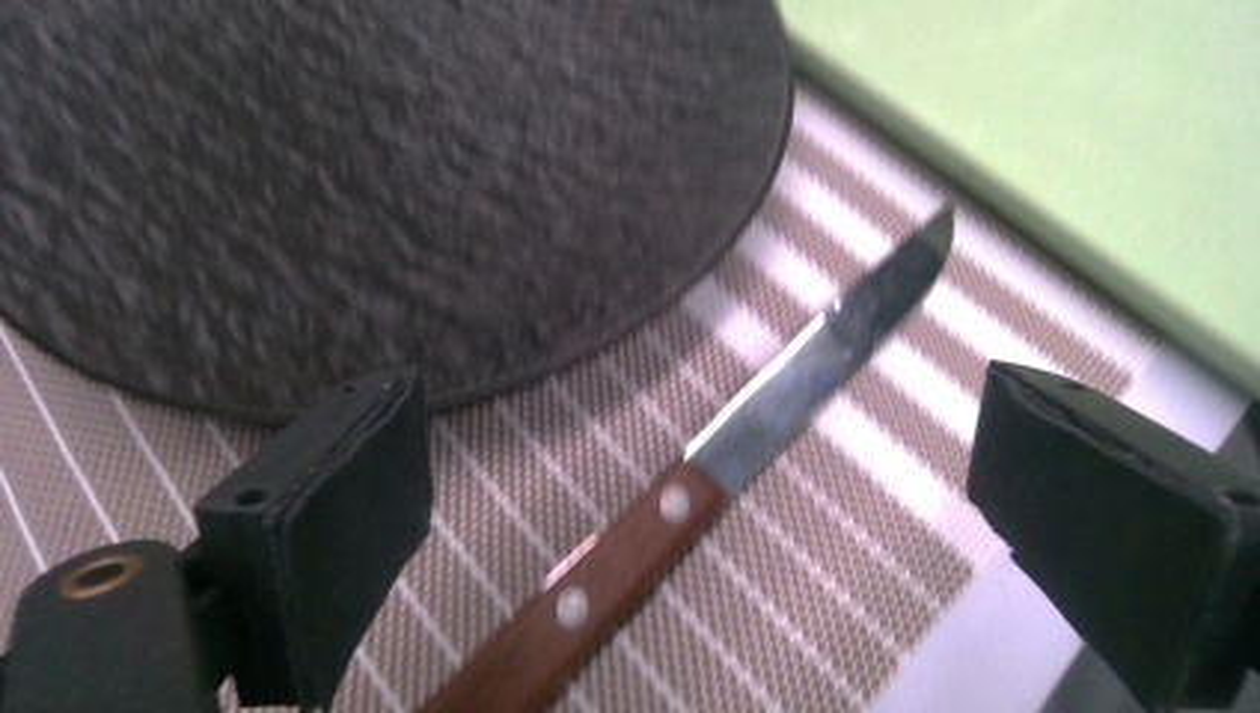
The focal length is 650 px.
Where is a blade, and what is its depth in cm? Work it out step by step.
Pixel: (768, 411)
Edge pixels: (809, 326), (853, 370)
Size in the image = √((853 − 809)² + (370 − 326)²) = 62 px
Real size ≈ 1.5 cm
Distance from the camera = focal length × real size ÷ size in the image = 650 × 1.5 ÷ 62 = 15.7 cm
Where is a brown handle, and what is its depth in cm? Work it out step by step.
Pixel: (536, 652)
Edge pixels: (553, 583), (608, 638)
Size in the image = √((608 − 553)² + (638 − 583)²) = 78 px
Real size ≈ 1.5 cm
Distance from the camera = focal length × real size ÷ size in the image = 650 × 1.5 ÷ 78 = 12.5 cm
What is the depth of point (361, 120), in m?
0.17
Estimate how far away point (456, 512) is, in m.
0.14
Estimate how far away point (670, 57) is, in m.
0.18
